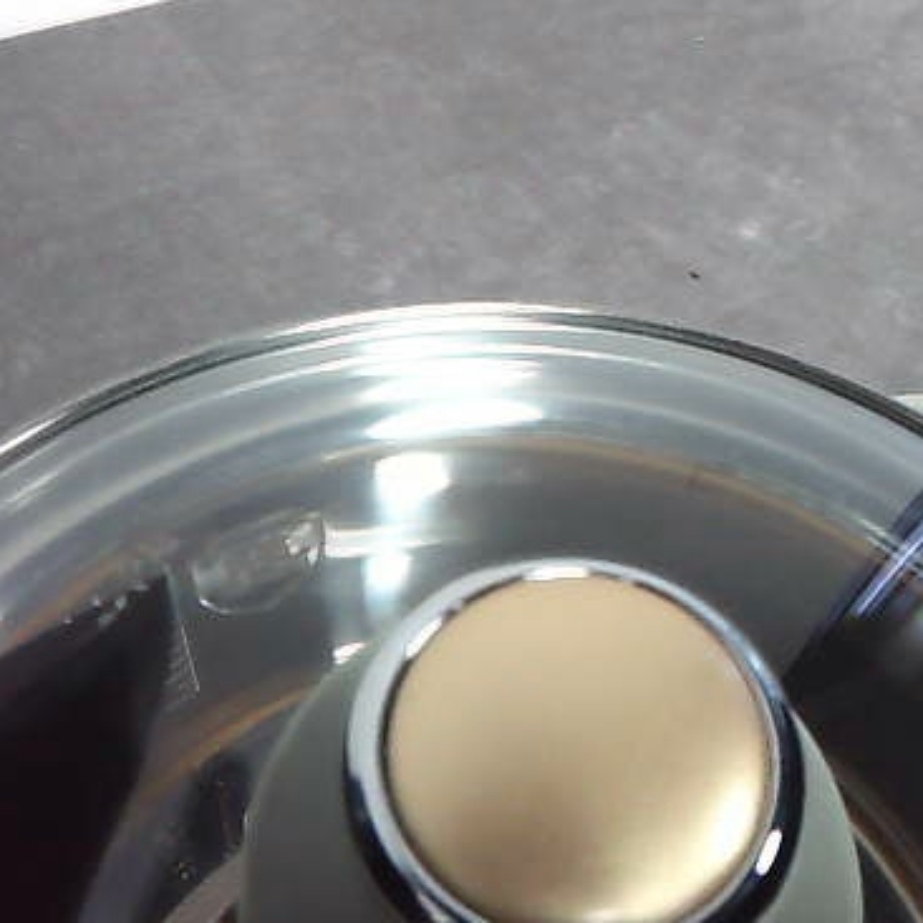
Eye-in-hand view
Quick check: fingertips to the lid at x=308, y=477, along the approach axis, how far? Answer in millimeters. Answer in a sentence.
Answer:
The remaining forward travel before the fingers are even with the lid at x=308, y=477 is 73 mm.
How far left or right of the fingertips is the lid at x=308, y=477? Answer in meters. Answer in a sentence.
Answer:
To line the gripper up with the lid at x=308, y=477, it needs to move 0.046 m to the left.
